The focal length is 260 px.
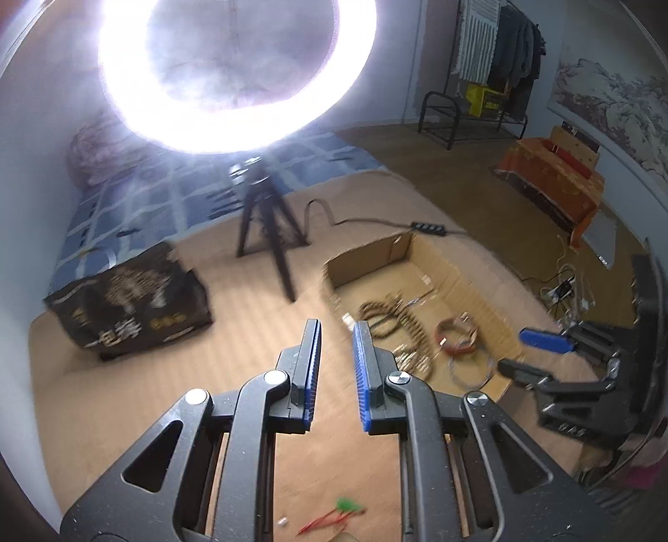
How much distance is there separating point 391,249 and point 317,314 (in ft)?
0.490

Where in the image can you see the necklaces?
[388, 321]

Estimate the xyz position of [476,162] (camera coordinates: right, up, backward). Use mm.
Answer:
(980, 700, -1496)

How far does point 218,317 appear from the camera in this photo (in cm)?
34.2

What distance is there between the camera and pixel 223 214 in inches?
20.19

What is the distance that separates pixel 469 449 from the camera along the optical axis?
1.92 inches

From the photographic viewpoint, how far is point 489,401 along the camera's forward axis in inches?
2.38

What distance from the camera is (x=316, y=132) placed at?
0.844 meters

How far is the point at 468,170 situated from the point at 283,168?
129.0cm

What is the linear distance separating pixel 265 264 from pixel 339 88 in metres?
0.291

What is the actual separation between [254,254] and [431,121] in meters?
2.258

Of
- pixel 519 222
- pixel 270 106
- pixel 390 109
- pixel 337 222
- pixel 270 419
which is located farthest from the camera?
pixel 390 109

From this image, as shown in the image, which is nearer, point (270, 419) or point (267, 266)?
point (270, 419)

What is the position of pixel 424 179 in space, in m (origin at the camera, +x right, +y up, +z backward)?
(0.483, 0.455, -1.276)

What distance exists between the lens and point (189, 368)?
0.935 ft

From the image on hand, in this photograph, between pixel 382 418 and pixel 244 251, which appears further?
pixel 244 251

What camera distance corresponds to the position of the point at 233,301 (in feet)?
1.191

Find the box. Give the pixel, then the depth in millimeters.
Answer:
(401,246), 397 millimeters

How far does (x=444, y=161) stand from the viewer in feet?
4.778
